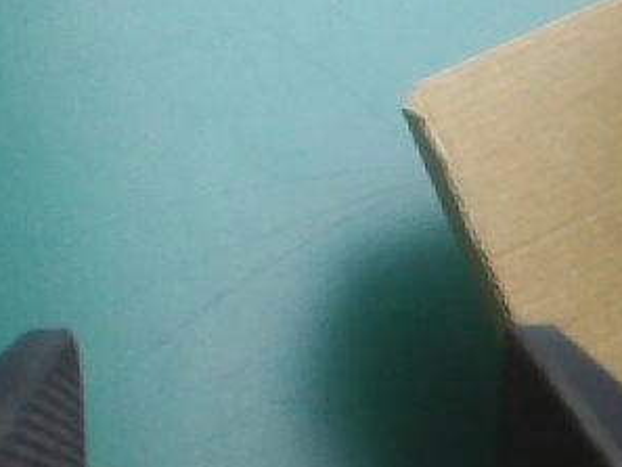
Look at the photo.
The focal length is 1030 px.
In three-dimensional space, how far apart are the point at <76, 294> and the point at <480, 346>? Report lengths in centimeters. 14
Compute the depth of the point at <480, 346> in camera coordinates. Report lengths in centimeters. 37
Taking the point at <15, 377> as the closer one, how much farther is the point at <306, 239>? Report lengths in centimeters. 27
Compute the depth of the point at <53, 283> in camera coordinates. Report lengths in centimeters. 36
From the camera, how far is the point at <449, 319>? Report lengths in centimeters. 37
